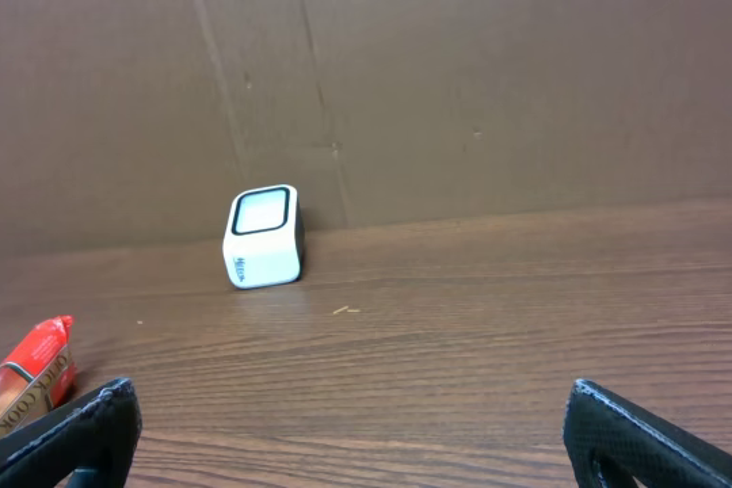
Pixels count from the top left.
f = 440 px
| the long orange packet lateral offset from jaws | left: 270 mm |
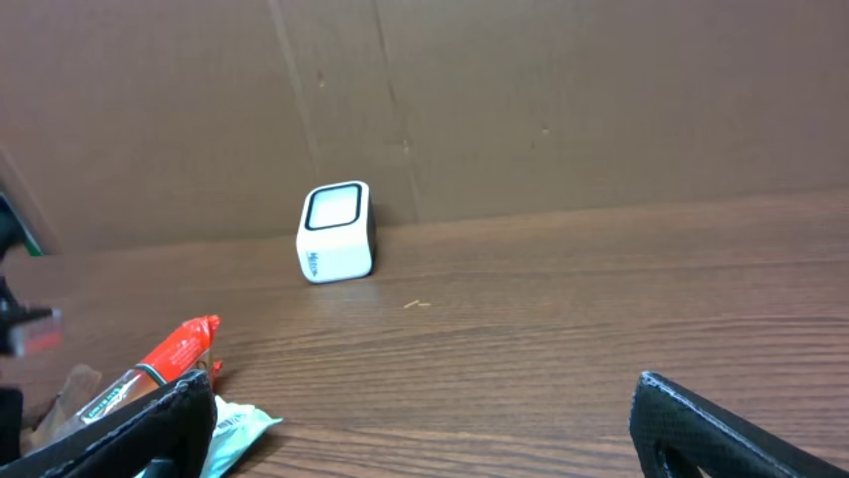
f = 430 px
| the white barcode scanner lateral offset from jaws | left: 104 mm |
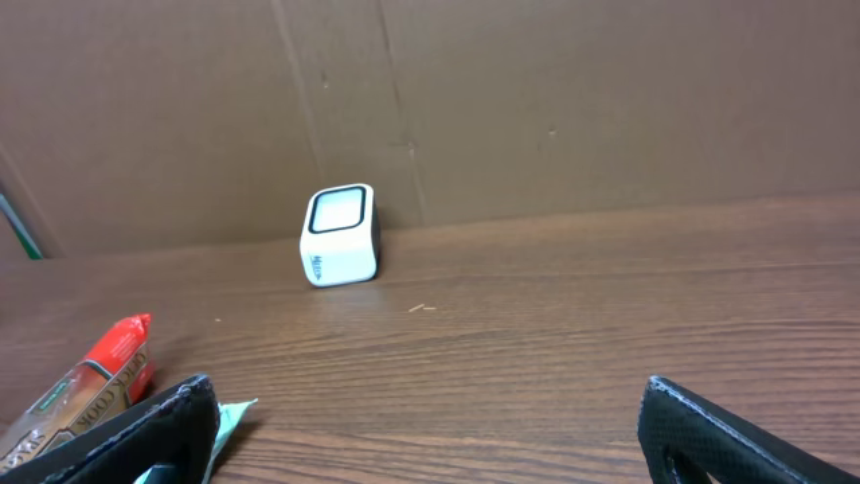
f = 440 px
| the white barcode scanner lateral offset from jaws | left: 106 mm |
